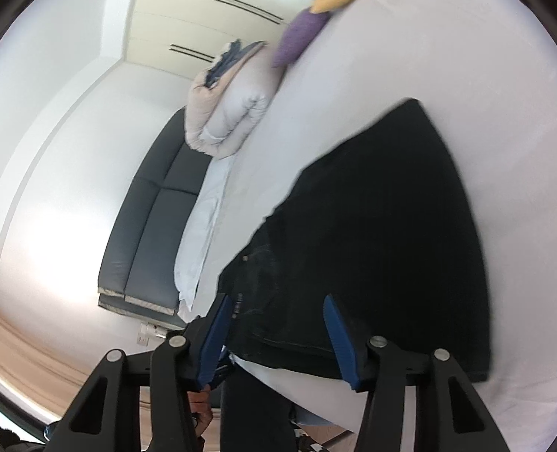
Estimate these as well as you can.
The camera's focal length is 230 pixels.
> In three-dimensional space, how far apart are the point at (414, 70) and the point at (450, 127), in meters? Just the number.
0.11
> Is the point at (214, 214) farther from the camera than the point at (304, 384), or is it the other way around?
point at (214, 214)
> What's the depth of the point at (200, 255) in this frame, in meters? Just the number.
1.21
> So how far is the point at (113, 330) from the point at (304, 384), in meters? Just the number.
1.80
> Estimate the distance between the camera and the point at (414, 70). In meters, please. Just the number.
0.18
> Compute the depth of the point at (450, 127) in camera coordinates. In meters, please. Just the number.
0.13
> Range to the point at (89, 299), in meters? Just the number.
1.26
